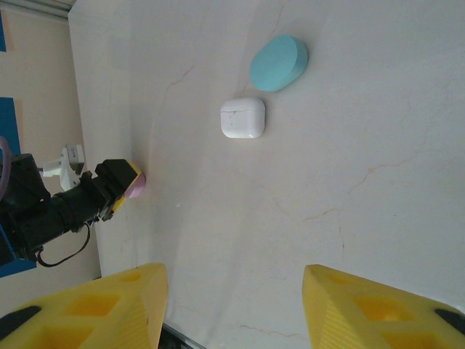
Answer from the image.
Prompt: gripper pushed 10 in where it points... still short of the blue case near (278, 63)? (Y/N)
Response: N

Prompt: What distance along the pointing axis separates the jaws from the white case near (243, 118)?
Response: ~23.4 cm

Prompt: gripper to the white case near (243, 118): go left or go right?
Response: right

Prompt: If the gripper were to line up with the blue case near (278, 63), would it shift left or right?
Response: right

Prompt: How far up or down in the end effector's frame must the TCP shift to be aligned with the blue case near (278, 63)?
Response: 4.6 cm up

